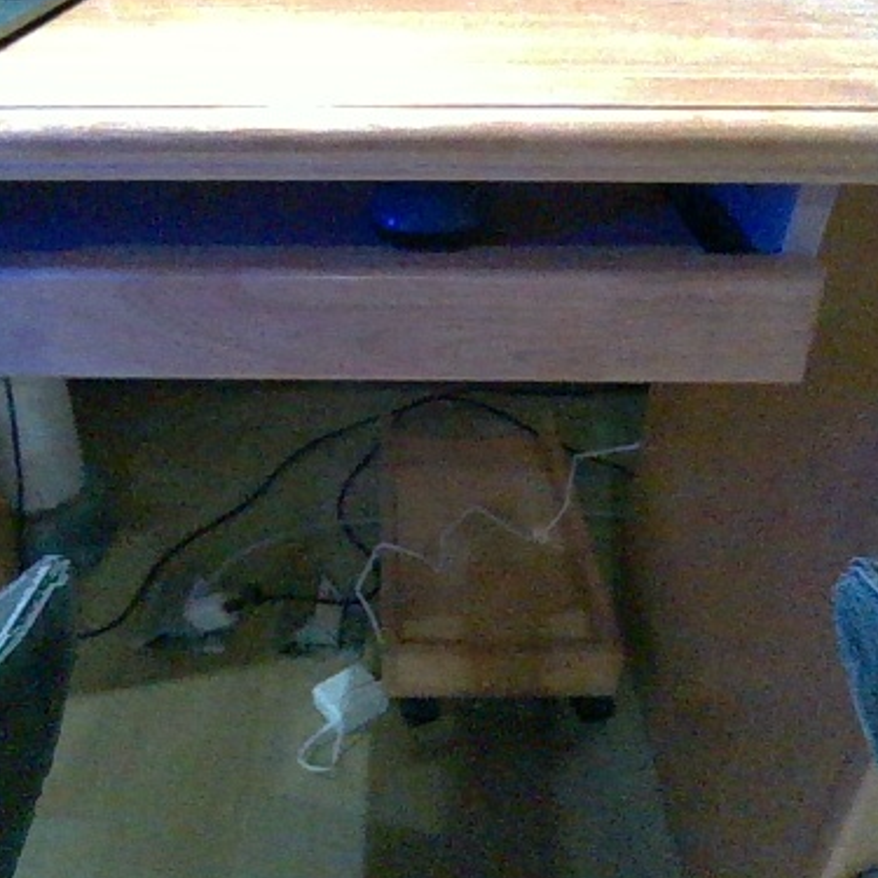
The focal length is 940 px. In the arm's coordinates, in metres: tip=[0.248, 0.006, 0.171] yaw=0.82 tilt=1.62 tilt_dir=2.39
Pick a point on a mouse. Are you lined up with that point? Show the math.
Mouse: pixel (424, 211)
Where the gripper would land if it went straight down: (444, 765)
Gap right in the picture ≈ 0.008 m (measured in the arm's xy plane; from this camera angle, the point appears left of the landing spot)
Gap up in the picture ≈ 0.276 m
Picture right, in the arm's axes = (cos(yaw), sin(yaw)) = (cos(0.82), sin(0.82)) = (0.682, 0.731)
Picture up, in the arm's axes = (-sin(yaw), cos(yaw)) = (-0.731, 0.682)
Move = gap right × picture right + gap up × picture up = 0.008 × (0.682, 0.731) + 0.276 × (-0.731, 0.682) = (-0.196, 0.194) m
Goal = tip + move = (0.248, 0.006) + (-0.196, 0.194) = (0.052, 0.200) m
Distance to move = √((-0.196)² + 0.194²) = 0.276 m
Lined up (within 0.02 m)? 0.276 ≥ 0.02, so no
